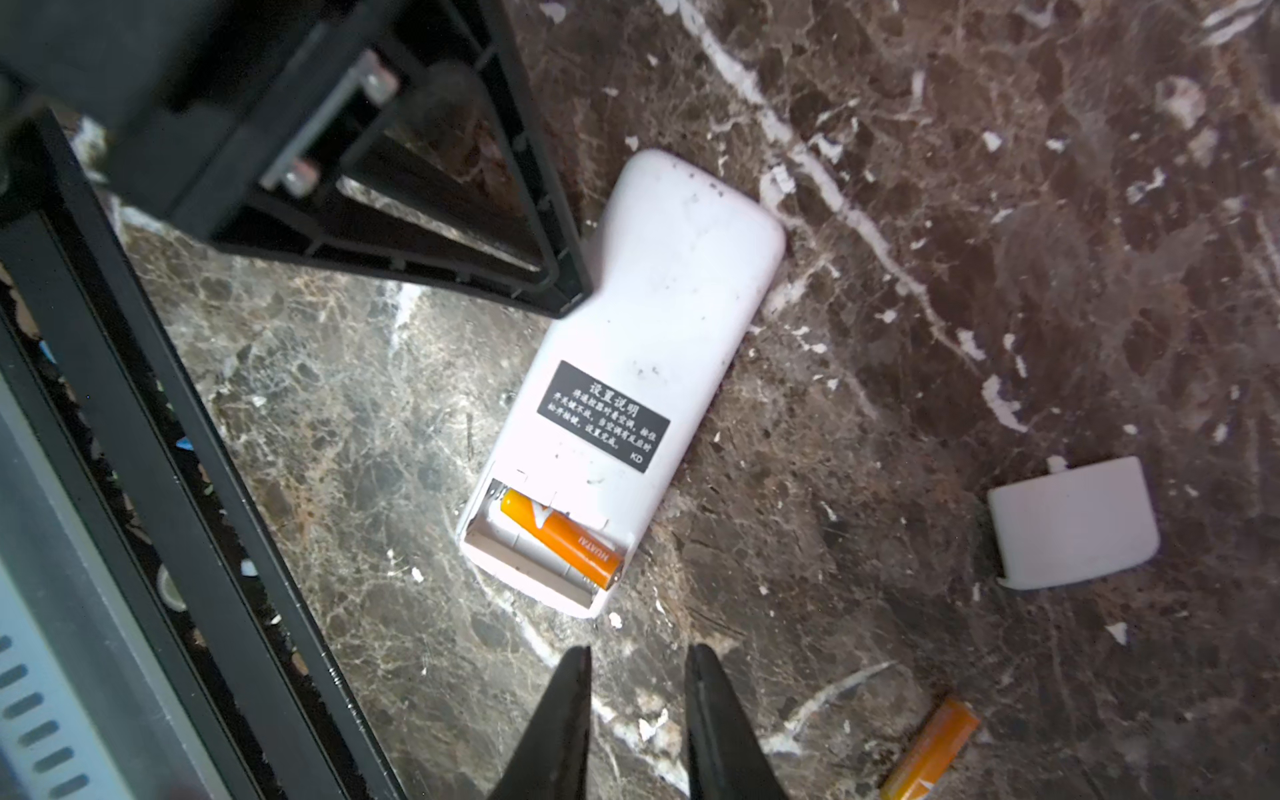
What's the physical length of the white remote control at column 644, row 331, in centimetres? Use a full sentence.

At full length, the white remote control at column 644, row 331 measures close to 13.4 centimetres.

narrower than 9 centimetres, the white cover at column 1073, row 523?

yep

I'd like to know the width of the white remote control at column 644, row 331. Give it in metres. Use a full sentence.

The white remote control at column 644, row 331 measures 0.053 metres across.

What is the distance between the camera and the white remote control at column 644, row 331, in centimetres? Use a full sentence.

In camera coordinates, the white remote control at column 644, row 331 has a depth of 13.4 centimetres.

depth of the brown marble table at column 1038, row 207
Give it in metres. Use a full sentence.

The distance between the lens and the brown marble table at column 1038, row 207 is 0.145 metres.

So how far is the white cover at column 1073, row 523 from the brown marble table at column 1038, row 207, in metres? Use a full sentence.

The segment joining the white cover at column 1073, row 523 and the brown marble table at column 1038, row 207 has a length of 0.097 metres.

